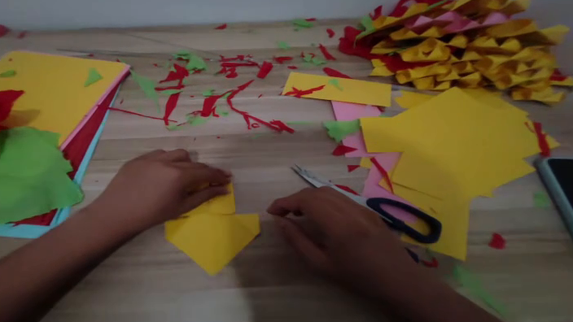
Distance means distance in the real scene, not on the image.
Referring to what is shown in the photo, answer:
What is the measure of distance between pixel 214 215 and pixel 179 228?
42 millimetres

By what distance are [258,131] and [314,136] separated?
0.240ft

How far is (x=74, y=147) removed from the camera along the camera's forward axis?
276 millimetres

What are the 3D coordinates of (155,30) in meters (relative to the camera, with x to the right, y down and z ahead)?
(-0.228, -0.309, 0.405)

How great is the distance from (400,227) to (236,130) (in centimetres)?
23.7

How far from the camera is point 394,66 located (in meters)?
0.425

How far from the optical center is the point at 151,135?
309mm

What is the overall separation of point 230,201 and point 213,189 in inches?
1.04

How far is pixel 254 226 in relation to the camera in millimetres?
273

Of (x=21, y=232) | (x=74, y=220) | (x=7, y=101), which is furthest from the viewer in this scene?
(x=7, y=101)

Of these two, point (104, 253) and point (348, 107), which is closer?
point (104, 253)

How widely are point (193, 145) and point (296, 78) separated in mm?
211

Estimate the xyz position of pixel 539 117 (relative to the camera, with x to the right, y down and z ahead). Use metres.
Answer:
(0.332, -0.078, 0.416)

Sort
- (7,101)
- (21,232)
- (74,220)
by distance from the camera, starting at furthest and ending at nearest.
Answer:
1. (7,101)
2. (21,232)
3. (74,220)

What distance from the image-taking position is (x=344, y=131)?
0.355 m

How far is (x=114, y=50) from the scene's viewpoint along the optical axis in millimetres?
373

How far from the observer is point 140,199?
19.5 cm

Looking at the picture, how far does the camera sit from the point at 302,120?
1.164 feet

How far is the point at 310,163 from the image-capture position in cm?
32.6

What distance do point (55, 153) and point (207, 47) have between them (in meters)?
0.319

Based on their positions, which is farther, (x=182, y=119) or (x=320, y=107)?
(x=320, y=107)

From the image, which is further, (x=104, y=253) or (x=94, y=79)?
(x=94, y=79)

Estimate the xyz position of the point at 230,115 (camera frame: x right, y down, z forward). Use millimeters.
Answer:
(-77, -84, 343)
